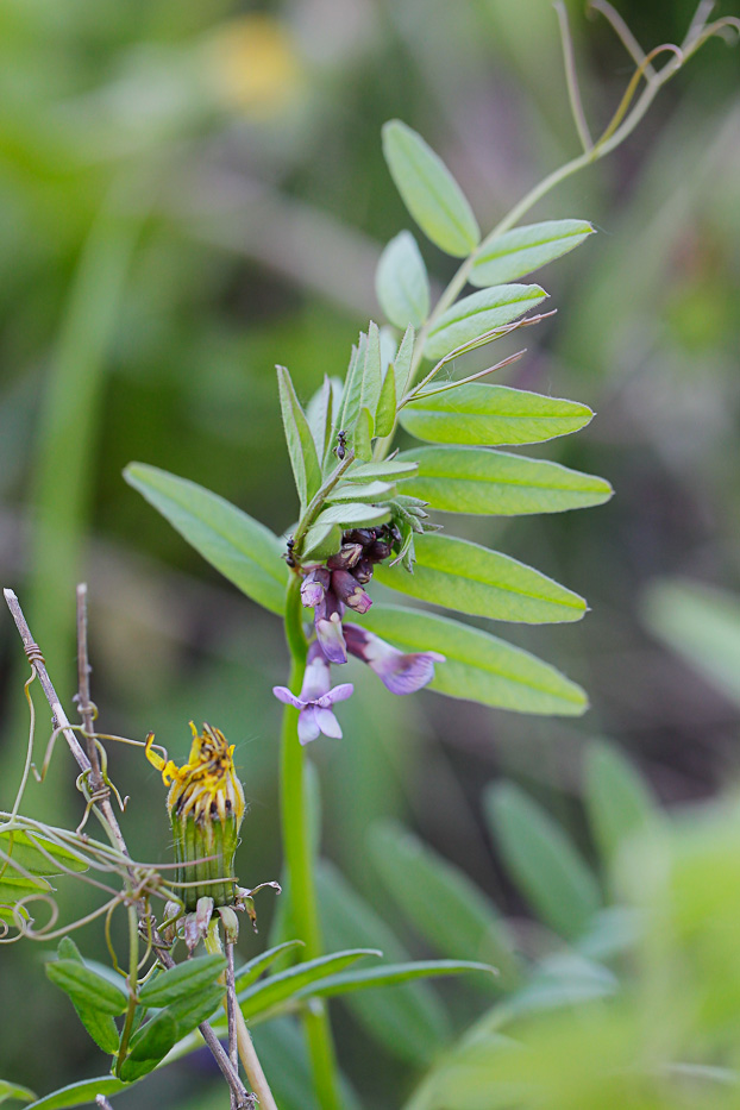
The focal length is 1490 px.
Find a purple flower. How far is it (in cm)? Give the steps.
Position in the image: (392, 660)
Opposite edges: (344, 634), (431, 679)
Size in pixels = sqrt((431 - 344)**2 + (679 - 634)**2) = 98 px
Actual size ~ 1.1 cm
Distance from the camera = focal length * actual size / size in pixels = 1490 * 1.1 / 98 = 16.7 cm
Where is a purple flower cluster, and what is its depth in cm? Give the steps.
Position in the image: (349, 637)
Opposite edges: (334, 737), (365, 530)
Size in pixels = sqrt((365 - 334)**2 + (737 - 530)**2) = 209 px
Actual size ~ 2.3 cm
Distance from the camera = focal length * actual size / size in pixels = 1490 * 2.3 / 209 = 16.4 cm
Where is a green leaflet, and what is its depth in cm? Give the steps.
Position in the image: (478, 664)
Opposite edges: (364, 614), (583, 712)
Size in pixels = sqrt((583 - 364)**2 + (712 - 614)**2) = 240 px
Actual size ~ 3.0 cm
Distance from the camera = focal length * actual size / size in pixels = 1490 * 3.0 / 240 = 18.6 cm
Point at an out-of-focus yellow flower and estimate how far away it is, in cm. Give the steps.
Position in the image: (202, 816)
Opposite edges: (190, 721), (217, 904)
Size in pixels = sqrt((217 - 190)**2 + (904 - 721)**2) = 185 px
Actual size ~ 2.0 cm
Distance from the camera = focal length * actual size / size in pixels = 1490 * 2.0 / 185 = 16.1 cm
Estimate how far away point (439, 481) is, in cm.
18.3
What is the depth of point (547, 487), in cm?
17.7
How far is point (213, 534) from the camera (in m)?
0.196
